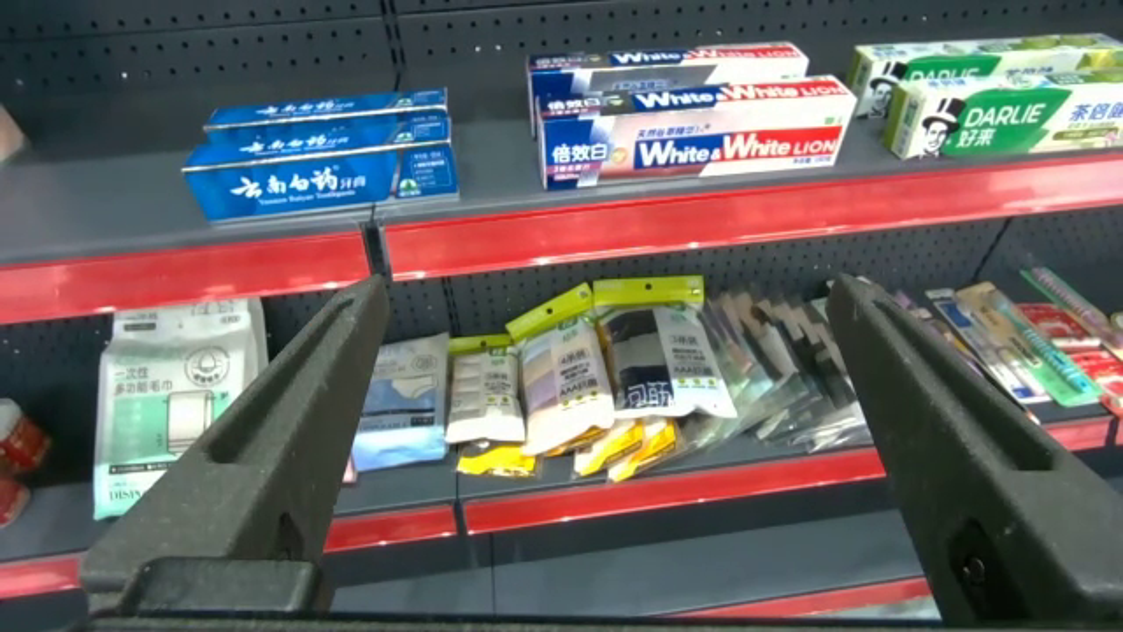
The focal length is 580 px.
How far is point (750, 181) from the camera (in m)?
0.42
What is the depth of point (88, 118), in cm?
54.7
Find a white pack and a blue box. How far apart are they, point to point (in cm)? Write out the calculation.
White pack: at (185, 359), depth ~ 71.2 cm
Blue box: at (341, 169), depth ~ 40.2 cm
Gap in the image plane ~ 34.3 cm
Depth gap = 71.2 - 40.2 = 31.0 cm
Straight-line distance = sqrt(gap in the image plane**2 + depth gap**2) = sqrt(34.3**2 + 31.0**2) = 46.2 cm
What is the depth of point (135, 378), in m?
0.70
